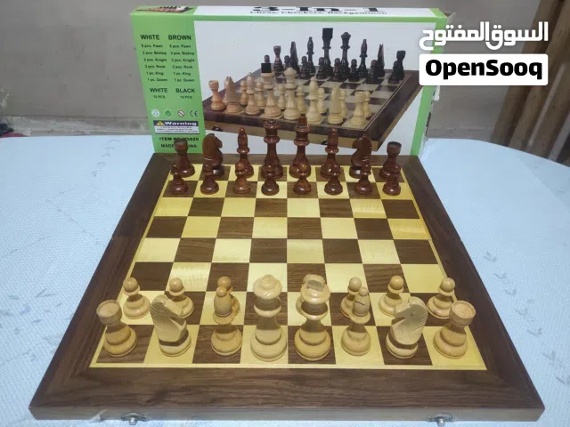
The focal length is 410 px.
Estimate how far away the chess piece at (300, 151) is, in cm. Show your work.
Opposite edges: (299, 117), (299, 176)
Actual size ≈ 9.7 cm
Size in the image = 176 − 117 = 59 px
Distance from the camera = focal length × actual size / size in the image = 410 × 9.7 / 59 = 67.4 cm
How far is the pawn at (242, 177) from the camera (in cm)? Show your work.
Opposite edges: (242, 163), (238, 194)
Actual size ≈ 4.9 cm
Size in the image = √((242 − 238)² + (194 − 163)²) = 31 px
Distance from the camera = focal length × actual size / size in the image = 410 × 4.9 / 31 = 64.8 cm
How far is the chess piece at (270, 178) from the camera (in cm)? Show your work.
Opposite edges: (270, 164), (270, 196)
Actual size ≈ 5.0 cm
Size in the image = 196 − 164 = 32 px
Distance from the camera = focal length × actual size / size in the image = 410 × 5.0 / 32 = 64.1 cm
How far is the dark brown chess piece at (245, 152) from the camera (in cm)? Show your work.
Opposite edges: (240, 128), (249, 177)
Actual size ≈ 8.3 cm
Size in the image = √((249 − 240)² + (177 − 128)²) = 50 px
Distance from the camera = focal length × actual size / size in the image = 410 × 8.3 / 50 = 68.1 cm
